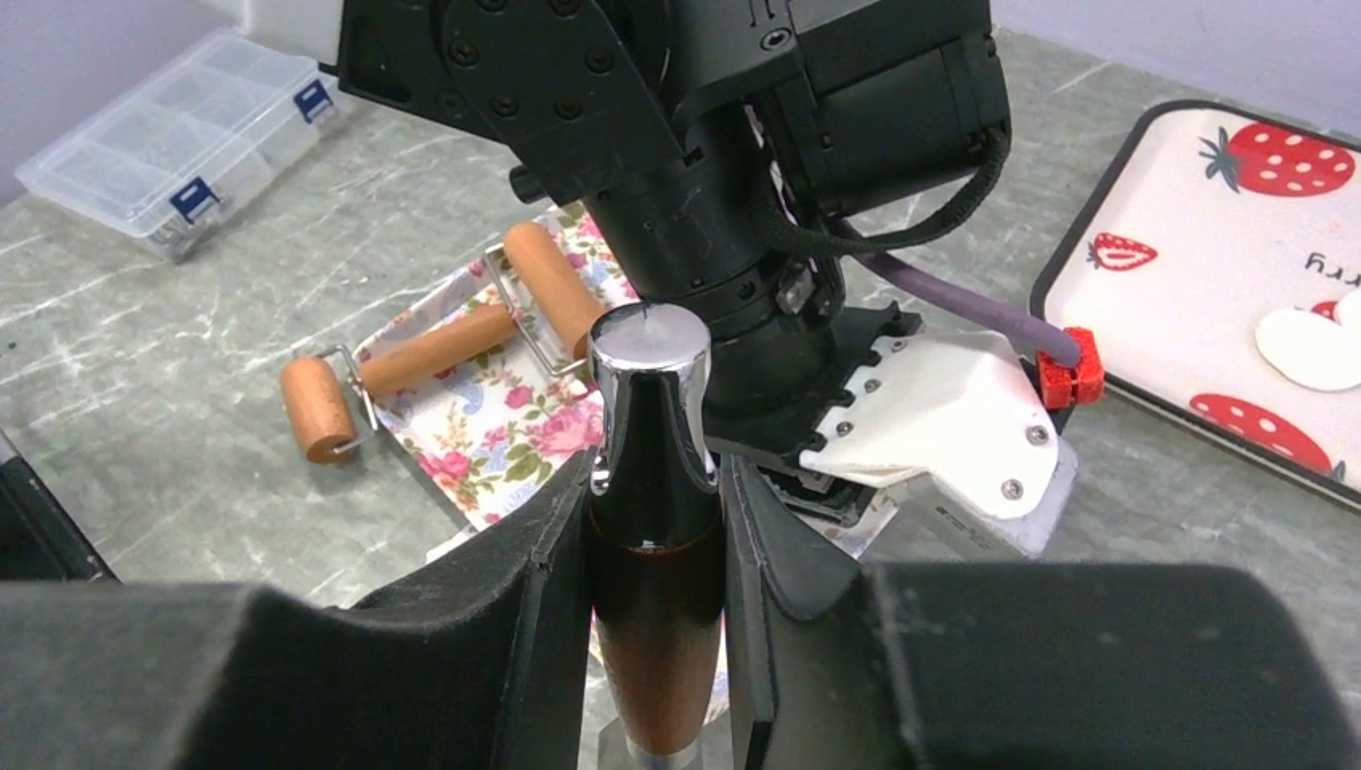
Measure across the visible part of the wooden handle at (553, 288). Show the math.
Physical size ≈ 3.0 cm
Endpoints: (534, 301), (577, 273)
Apparent size = √((577 - 534)² + (301 - 273)²) = 51 px
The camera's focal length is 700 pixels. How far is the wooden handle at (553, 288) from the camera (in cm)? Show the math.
Depth = focal length × physical size / apparent size = 700 × 3.0 / 51 = 41.2 cm
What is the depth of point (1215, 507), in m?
0.343
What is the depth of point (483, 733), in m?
0.064
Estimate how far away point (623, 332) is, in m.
0.101
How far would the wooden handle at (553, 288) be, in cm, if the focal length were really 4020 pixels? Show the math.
Depth = focal length × physical size / apparent size = 4020 × 3.0 / 51 = 236.5 cm
